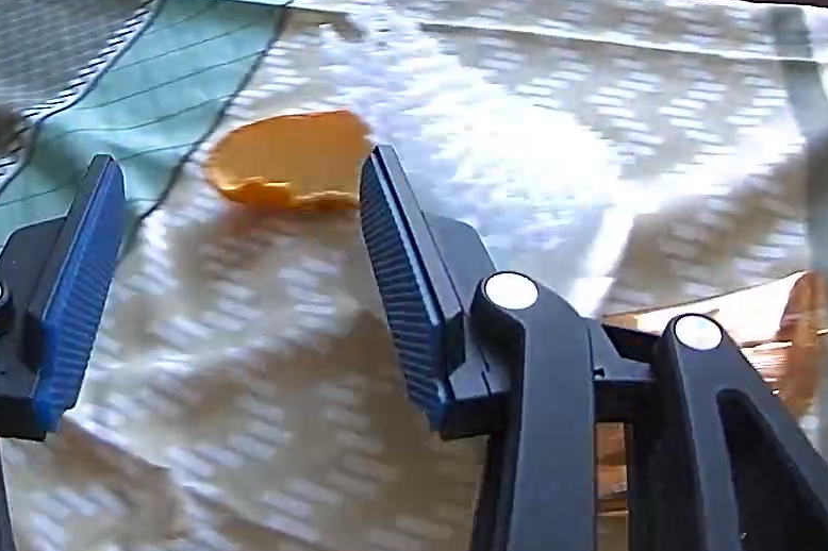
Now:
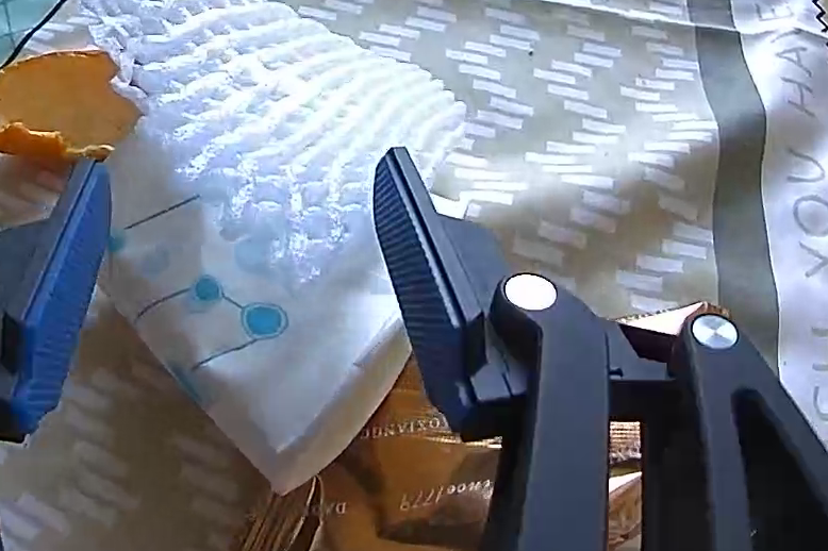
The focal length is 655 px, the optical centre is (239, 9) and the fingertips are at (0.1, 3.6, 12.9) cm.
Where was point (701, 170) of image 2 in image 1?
[795, 176]
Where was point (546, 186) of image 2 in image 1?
[678, 197]
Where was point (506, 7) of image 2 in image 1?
[630, 57]
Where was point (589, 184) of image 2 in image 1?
[711, 193]
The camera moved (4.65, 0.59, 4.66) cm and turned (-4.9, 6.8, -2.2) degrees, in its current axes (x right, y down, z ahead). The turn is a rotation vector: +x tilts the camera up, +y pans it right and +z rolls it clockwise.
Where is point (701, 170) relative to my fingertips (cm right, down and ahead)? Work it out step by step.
Match in image 1: (795, 176)
Lens distortion: too large to triangulate
Estimated depth: about 16.9 cm
Right of the camera: about 15.0 cm
Down from the camera: about 5.2 cm
Offset = (right, down, depth) - fingertips = (15.0, 5.2, 16.9) - (0.1, 3.6, 12.9) = (14.9, 1.6, 4.0) cm
Would the fingertips close on that exact spot? no
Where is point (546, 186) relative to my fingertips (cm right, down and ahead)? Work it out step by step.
Match in image 1: (678, 197)
Lens distortion: too large to triangulate
Estimated depth: about 17.7 cm
Right of the camera: about 9.3 cm
Down from the camera: about 5.4 cm
Offset = (right, down, depth) - fingertips = (9.3, 5.4, 17.7) - (0.1, 3.6, 12.9) = (9.2, 1.8, 4.8) cm
Would the fingertips close on that exact spot? no
